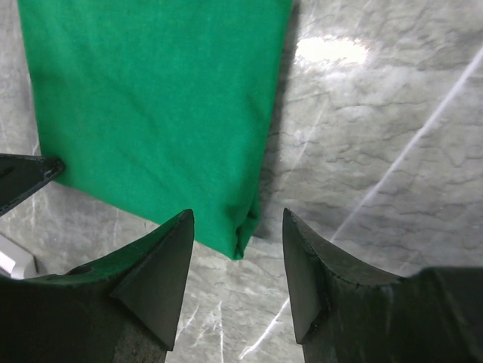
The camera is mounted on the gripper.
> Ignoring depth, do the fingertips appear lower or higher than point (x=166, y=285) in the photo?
higher
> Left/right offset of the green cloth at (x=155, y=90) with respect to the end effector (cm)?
5.4 centimetres to the left
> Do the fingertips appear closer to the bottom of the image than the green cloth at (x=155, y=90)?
yes
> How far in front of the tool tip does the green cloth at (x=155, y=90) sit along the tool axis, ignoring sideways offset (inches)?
around 3.2 inches
